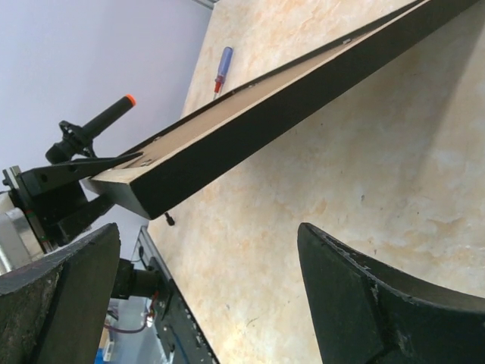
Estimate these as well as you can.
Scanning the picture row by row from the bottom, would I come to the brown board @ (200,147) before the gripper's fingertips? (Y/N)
N.
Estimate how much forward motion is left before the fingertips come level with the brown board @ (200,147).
About 3.2 centimetres.
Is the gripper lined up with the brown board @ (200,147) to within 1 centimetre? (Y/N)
N.
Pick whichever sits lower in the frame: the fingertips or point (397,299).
Point (397,299).
